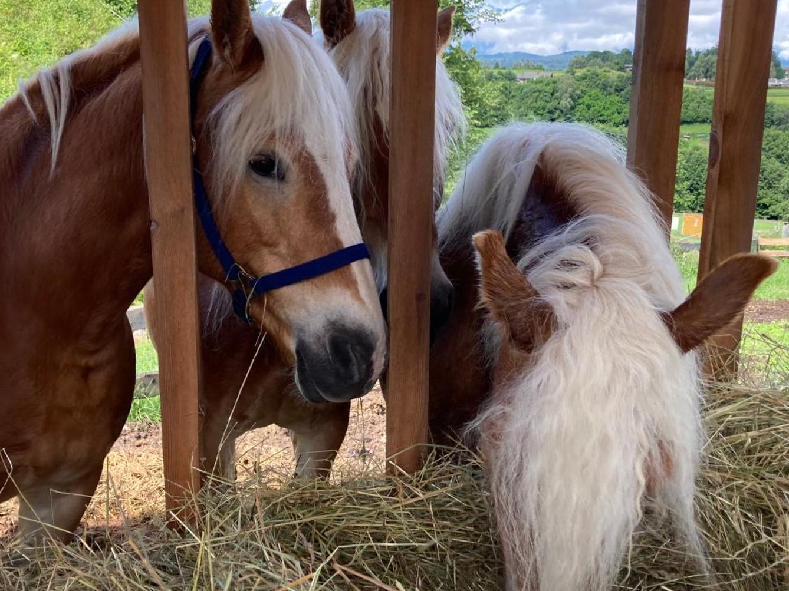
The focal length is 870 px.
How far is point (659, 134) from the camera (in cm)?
152.5
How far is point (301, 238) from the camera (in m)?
1.281
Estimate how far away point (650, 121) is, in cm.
152.8
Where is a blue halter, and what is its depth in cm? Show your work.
Location: (217, 240)
Opposite edges: (191, 65), (283, 287)
Size in pixels = √((283 - 191)² + (287 - 65)²) = 240 px
Physical size ≈ 37.0 cm
Distance from the camera = focal length × physical size / size in pixels = 870 × 37.0 / 240 = 134.1 cm
